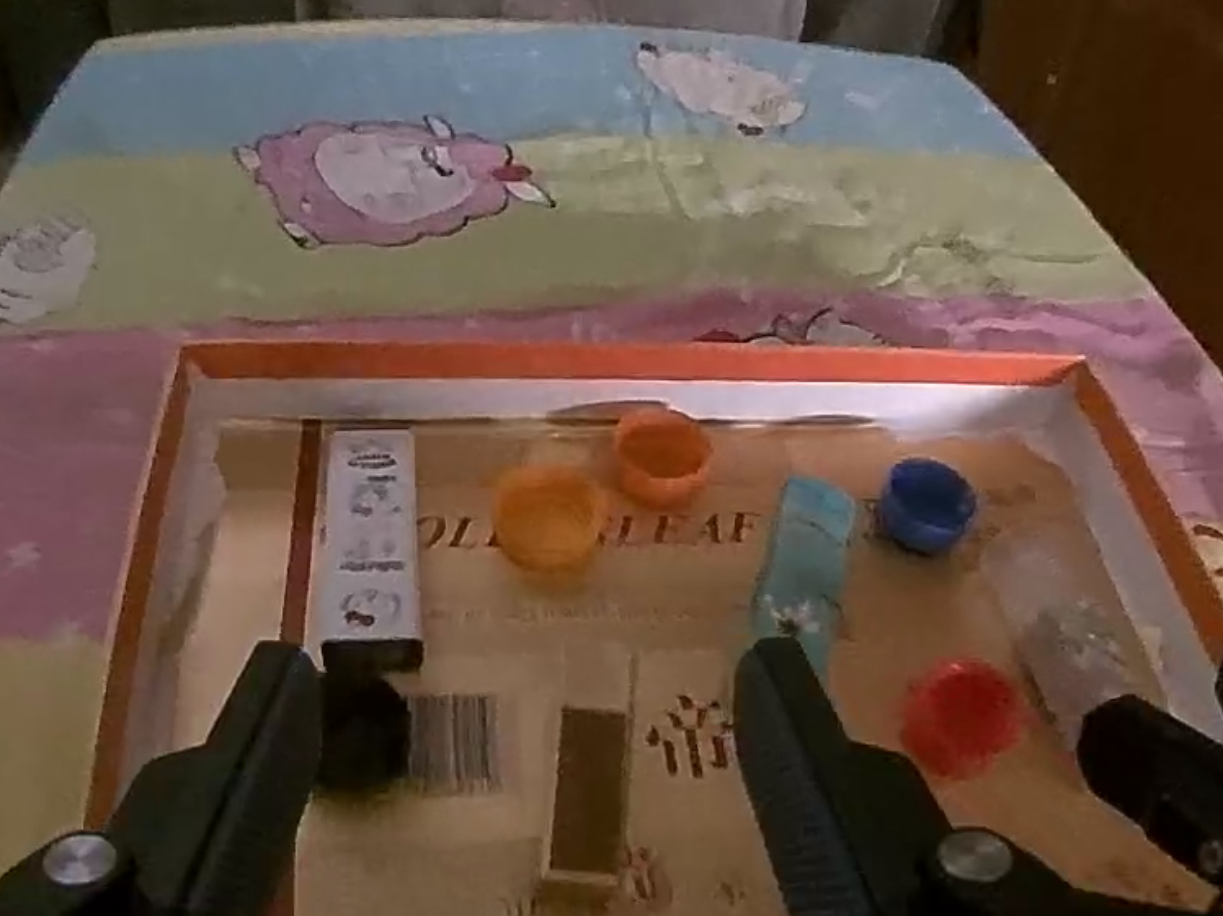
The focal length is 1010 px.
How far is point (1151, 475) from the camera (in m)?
0.28
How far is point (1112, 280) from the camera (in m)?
0.42
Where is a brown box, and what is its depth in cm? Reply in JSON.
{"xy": [588, 791], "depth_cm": 20.5}
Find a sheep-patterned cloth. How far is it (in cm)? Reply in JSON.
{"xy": [629, 195], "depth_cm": 42.0}
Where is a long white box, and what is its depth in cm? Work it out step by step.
Pixel: (371, 546)
Opposite edges: (315, 548), (418, 548)
Size in the image = 418 - 315 = 103 px
Physical size ≈ 2.7 cm
Distance = focal length * physical size / size in the image = 1010 * 2.7 / 103 = 26.5 cm
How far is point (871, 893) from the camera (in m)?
0.07
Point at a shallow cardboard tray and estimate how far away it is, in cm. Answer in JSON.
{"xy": [629, 361], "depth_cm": 30.1}
